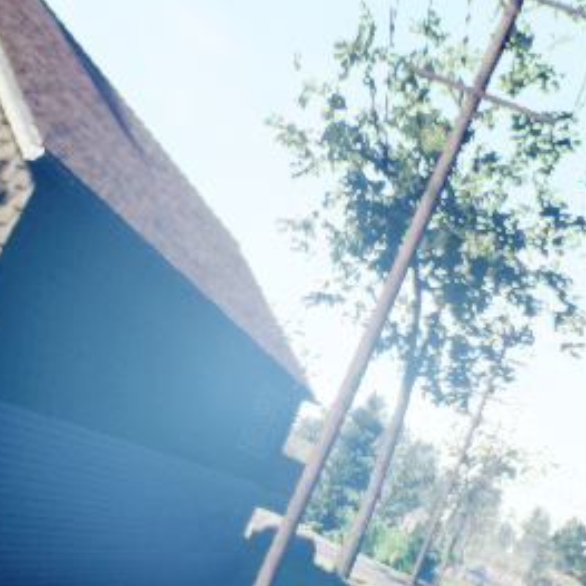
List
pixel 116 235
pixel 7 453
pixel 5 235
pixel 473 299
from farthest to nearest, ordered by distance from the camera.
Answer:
pixel 473 299 → pixel 116 235 → pixel 7 453 → pixel 5 235

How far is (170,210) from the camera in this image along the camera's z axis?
17.3 metres

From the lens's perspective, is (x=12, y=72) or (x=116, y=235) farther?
(x=116, y=235)

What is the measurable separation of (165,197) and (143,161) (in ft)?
3.05

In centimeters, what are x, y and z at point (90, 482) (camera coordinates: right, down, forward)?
(-396, 384, 1426)

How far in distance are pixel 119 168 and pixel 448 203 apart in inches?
640

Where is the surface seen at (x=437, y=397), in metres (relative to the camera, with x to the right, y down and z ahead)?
(7.29, 5.33, 34.45)

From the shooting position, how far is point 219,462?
64.4 ft

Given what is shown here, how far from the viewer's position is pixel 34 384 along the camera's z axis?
1199 centimetres

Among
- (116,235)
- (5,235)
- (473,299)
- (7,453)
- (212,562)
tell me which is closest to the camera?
(5,235)

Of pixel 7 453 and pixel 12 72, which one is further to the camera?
pixel 7 453

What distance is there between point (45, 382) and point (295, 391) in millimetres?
12044

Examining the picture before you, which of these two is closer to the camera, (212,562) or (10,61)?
(10,61)

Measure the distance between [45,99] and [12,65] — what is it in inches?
33.1

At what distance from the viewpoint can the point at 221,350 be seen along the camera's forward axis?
58.0 ft

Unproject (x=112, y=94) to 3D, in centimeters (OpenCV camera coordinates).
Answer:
(-430, -470, 1869)

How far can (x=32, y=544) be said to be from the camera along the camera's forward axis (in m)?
13.2

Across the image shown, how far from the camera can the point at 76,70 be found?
1593cm

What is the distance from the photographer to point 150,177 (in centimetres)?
1724

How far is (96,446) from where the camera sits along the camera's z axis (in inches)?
555

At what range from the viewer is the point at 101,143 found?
14.1 metres

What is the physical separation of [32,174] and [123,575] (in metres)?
10.2

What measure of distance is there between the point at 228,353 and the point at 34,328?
6.93 metres
